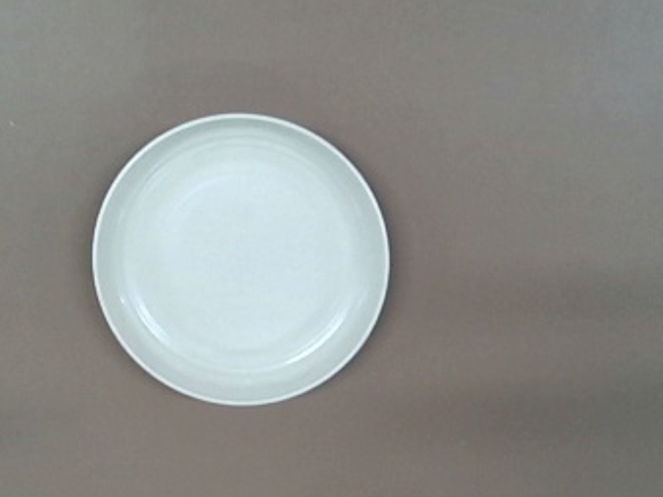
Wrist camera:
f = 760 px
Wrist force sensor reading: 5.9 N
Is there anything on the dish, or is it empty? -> It's empty.
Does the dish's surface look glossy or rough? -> Smooth and glossy
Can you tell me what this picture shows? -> A pale round plate with a raised rim sits empty on a plain brownish-grey surface.
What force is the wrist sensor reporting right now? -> 5.9 N
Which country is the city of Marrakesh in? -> Morocco
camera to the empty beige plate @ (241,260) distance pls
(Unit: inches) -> approximately 20.9 in
